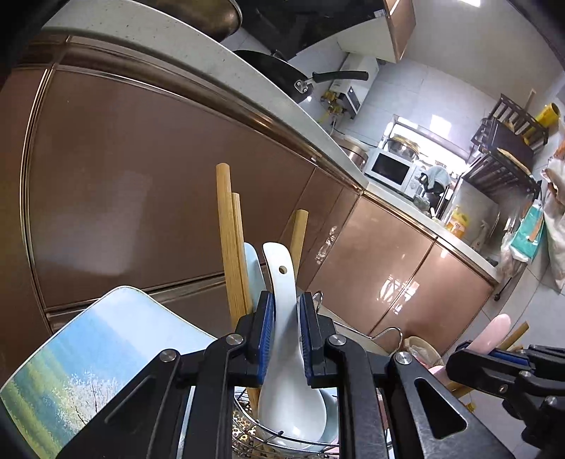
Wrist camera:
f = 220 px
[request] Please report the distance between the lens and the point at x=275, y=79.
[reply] 51.3 cm
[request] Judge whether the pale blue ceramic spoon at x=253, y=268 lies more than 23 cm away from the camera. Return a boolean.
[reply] false
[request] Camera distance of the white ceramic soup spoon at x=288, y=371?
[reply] 10.5 cm
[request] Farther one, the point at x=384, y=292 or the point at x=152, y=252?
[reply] the point at x=384, y=292
